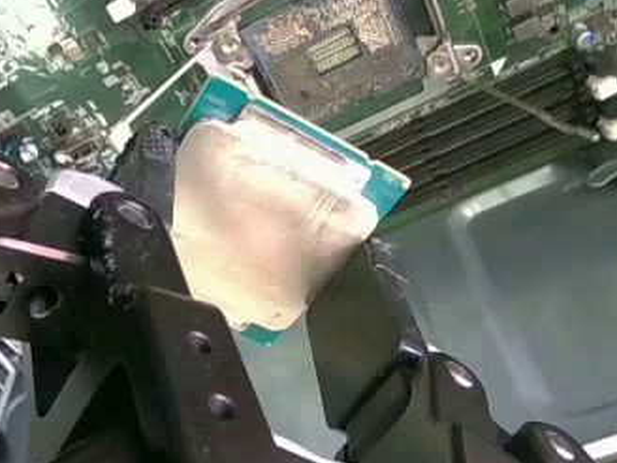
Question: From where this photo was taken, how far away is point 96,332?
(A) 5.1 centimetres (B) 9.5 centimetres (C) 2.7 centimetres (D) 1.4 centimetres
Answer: B

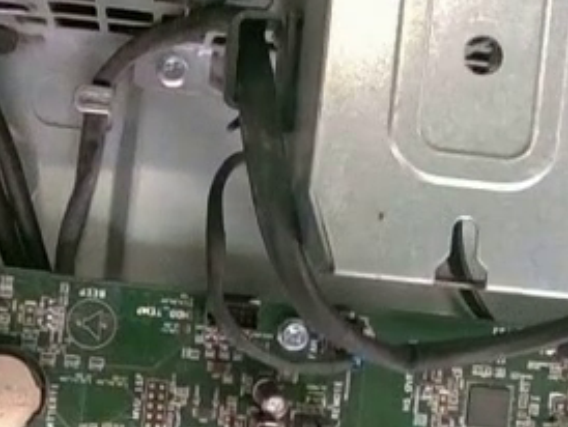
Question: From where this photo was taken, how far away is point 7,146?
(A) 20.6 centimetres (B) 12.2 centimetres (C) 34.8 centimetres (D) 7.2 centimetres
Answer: A

